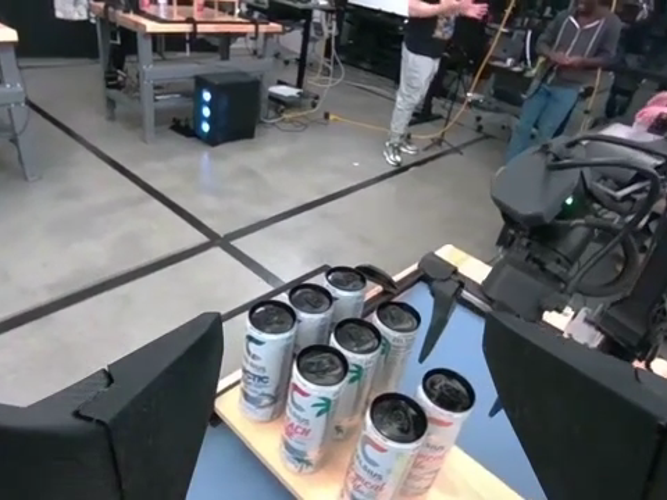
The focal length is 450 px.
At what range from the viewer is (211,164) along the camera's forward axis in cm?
312.1

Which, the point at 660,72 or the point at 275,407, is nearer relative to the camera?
the point at 275,407

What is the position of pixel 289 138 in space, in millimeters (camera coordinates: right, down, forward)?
(-365, -918, 3694)

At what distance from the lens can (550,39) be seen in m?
3.227

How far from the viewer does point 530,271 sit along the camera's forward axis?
412mm

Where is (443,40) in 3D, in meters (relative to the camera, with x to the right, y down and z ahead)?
(0.697, -1.328, 2.888)

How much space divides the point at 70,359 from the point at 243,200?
4.612ft

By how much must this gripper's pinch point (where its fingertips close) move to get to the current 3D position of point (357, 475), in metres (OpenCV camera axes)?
(0.018, 0.203, 0.332)

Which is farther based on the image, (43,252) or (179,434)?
(43,252)

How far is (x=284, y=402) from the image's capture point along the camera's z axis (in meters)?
0.540

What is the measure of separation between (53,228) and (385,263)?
68.20 inches

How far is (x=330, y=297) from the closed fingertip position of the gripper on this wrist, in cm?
41.9

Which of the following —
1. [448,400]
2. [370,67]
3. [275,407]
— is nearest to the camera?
[448,400]

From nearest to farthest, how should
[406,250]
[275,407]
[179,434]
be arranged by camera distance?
1. [179,434]
2. [275,407]
3. [406,250]

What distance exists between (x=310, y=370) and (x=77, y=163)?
3042 millimetres

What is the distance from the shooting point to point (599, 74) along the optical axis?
3.158m

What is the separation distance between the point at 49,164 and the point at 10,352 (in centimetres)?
167.6

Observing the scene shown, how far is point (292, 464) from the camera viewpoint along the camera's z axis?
50.8 centimetres

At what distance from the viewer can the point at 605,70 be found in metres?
3.161

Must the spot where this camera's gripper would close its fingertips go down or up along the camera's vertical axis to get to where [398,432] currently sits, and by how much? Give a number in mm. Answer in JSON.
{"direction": "down", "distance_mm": 142}

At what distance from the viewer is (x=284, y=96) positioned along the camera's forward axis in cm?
385.6

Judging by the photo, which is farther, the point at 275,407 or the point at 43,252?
the point at 43,252

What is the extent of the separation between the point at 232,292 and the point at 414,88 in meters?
1.937

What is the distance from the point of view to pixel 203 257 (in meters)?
2.211

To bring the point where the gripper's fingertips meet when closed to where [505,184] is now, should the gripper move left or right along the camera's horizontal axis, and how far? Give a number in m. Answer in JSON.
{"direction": "right", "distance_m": 0.136}

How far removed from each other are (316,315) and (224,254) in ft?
6.020

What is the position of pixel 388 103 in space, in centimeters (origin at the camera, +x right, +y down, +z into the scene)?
(57.6, -156.0, 483.1)
